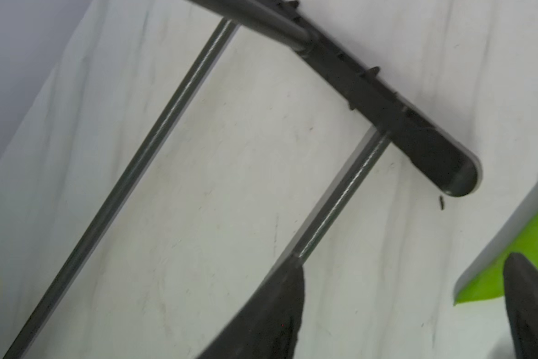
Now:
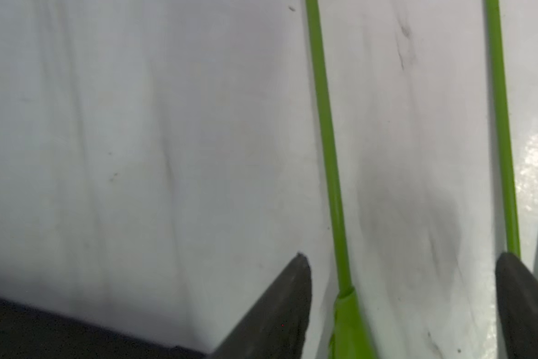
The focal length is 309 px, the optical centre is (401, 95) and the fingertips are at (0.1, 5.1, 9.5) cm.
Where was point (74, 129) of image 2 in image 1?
[445, 17]
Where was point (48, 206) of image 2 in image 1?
[420, 49]
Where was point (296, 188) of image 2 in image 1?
out of view
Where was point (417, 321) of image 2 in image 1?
out of view
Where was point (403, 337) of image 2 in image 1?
out of view
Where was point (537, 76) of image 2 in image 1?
out of view
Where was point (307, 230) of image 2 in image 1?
out of view
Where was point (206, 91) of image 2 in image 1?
[521, 17]
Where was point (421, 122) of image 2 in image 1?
out of view
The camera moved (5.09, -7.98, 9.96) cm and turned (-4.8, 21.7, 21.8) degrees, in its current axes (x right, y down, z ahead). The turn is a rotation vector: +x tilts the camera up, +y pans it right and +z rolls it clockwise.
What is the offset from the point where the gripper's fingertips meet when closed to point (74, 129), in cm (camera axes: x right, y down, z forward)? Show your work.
In image 1: (445, 17)
Lens distortion: small
Corrected for the turn = (445, 17) rotated by (4.8, -21.7, -21.8) degrees = (289, -3)
Shift in x = 289 − 74 = 215 px
Pixels from centre = 289 − 401 = -112 px
Depth = (focal length × move right − pixels from centre × move ahead) / shift = (309 × 5.09 − (-112) × 9.96) / 215 = (1572.81 − (-1115.52)) / 215 = 2688.33 / 215 = 12.5 cm
Right of the camera = (x − centre x) × depth / focal length = (74 − 401) × 12.5 / 309 = -13.2 cm
Down from the camera = (y − centre y) × depth / focal length = (129 − 95) × 12.5 / 309 = 1.4 cm
Offset = (right, down, depth) − fingertips = (-13.2, 1.4, 12.5) − (0.1, 5.1, 9.5) = (-13.3, -3.7, 3.0) cm
Would closing now pinch that exact spot? no
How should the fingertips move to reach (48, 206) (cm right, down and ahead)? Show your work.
In image 1: (420, 49)
Lens distortion: small
Corrected for the turn = (420, 49) rotated by (4.8, -21.7, -21.8) degrees = (276, 38)
Shift in x = 276 − 48 = 228 px
Pixels from centre = 276 − 401 = -125 px
Depth = (focal length × move right − pixels from centre × move ahead) / shift = (309 × 5.09 − (-125) × 9.96) / 228 = (1572.81 − (-1245)) / 228 = 2817.81 / 228 = 12.4 cm
Right of the camera ≈ -14.2 cm
Down from the camera ≈ 4.1 cm
Offset = (right, down, depth) − fingertips = (-14.2, 4.1, 12.4) − (0.1, 5.1, 9.5) = (-14.3, -1.0, 2.9) cm
Would closing now pinch that exact spot? no
